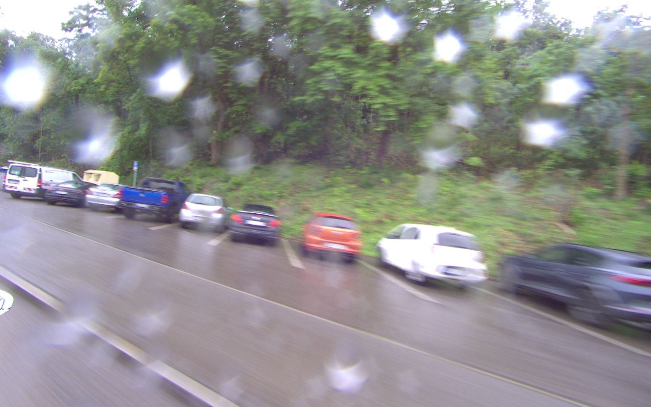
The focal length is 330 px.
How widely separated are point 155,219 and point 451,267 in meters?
14.7

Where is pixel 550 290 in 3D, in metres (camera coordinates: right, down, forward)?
(5.12, 1.73, 7.68)

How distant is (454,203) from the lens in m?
16.9

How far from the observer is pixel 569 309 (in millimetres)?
8012

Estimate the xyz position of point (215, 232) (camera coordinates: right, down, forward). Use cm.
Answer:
(-474, 80, 1426)

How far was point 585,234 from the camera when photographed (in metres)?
13.9

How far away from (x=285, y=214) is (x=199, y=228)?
169 inches

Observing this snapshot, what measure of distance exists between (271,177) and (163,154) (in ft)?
43.1

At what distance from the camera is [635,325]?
7231mm

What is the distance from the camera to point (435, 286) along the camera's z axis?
8076 mm

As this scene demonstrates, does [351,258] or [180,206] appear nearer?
[351,258]

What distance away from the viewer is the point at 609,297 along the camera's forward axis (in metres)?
6.32

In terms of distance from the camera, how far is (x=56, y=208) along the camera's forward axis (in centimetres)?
1600

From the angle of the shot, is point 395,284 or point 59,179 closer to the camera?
point 395,284

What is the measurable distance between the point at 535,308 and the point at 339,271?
4784 mm

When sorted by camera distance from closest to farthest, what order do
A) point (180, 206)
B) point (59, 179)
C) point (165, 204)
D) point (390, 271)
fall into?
point (390, 271) → point (165, 204) → point (180, 206) → point (59, 179)

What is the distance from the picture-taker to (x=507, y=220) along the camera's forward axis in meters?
15.1

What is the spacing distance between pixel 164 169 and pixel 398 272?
23.4m

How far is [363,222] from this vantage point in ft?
52.6

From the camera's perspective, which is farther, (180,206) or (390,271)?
(180,206)

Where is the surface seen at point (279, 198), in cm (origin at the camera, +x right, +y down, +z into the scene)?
(-283, -82, 1975)

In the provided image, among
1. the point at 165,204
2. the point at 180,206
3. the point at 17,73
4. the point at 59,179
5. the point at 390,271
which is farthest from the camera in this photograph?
the point at 17,73

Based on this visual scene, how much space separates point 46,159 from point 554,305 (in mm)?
44472
